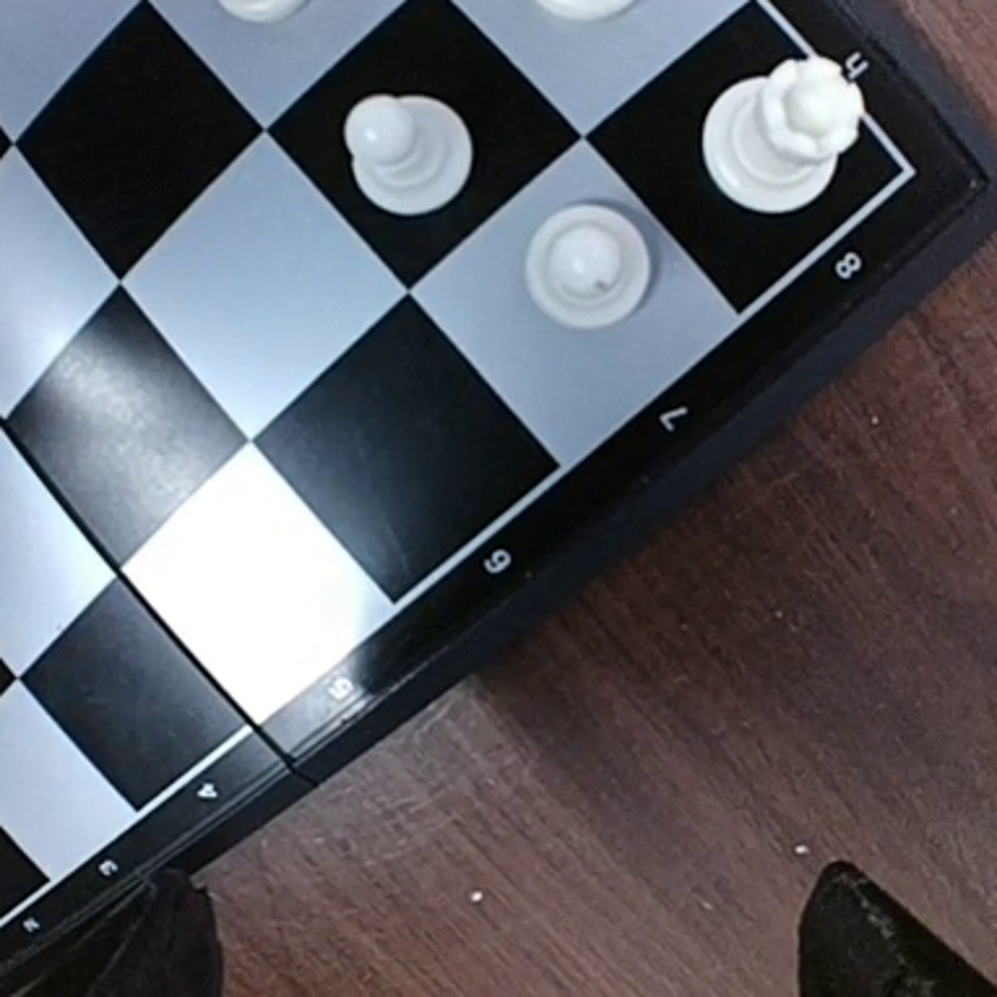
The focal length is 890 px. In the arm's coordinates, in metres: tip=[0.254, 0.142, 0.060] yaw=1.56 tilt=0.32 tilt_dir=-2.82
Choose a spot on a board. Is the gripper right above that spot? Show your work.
Board: pixel (102, 467)
Spot straight below the gripper: (536, 738)
Offset right in the image ≈ -0.065 m
Offset up in the image ≈ 0.049 m
Image right, in the arm's axes = (cos(yaw), sin(yaw)) = (cos(1.56), sin(1.56)) = (0.011, 1.000)
Image up, in the arm's axes = (-sin(yaw), cos(yaw)) = (-1.000, 0.011)
Move = offset right × image right + offset up × image up = -0.065 × (0.011, 1.000) + 0.049 × (-1.000, 0.011) = (-0.050, -0.064) m
Target = tip + move = (0.254, 0.142) + (-0.050, -0.064) = (0.204, 0.078) m
Distance to move = √((-0.050)² + (-0.064)²) = 0.081 m
Lined up (within 0.02 m)? 0.081 ≥ 0.02, so no
